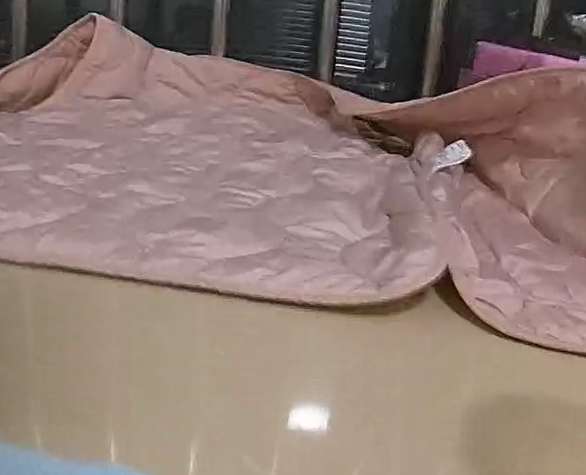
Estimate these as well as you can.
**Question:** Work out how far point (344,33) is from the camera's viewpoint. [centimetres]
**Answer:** Somewhere near 84.3 centimetres.

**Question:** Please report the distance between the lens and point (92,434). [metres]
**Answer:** It's roughly 0.199 metres from the lens.

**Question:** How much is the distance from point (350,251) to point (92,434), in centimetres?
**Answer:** Around 20.2 centimetres.

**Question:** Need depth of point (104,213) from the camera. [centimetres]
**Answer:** Around 37.8 centimetres.

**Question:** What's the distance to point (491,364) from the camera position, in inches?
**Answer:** 11.1 inches or so.

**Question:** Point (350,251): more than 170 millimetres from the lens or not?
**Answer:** Yes

